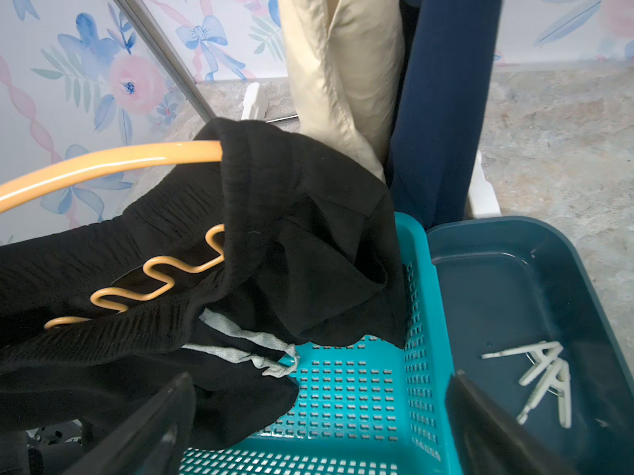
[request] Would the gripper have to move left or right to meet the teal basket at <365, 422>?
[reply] Right.
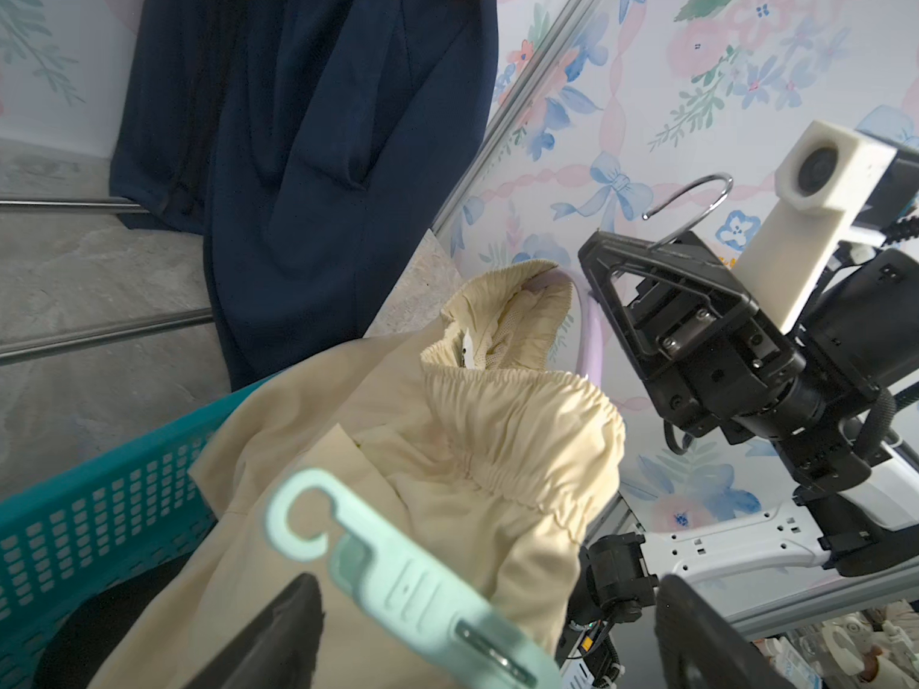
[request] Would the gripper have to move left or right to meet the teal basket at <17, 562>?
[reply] Left.
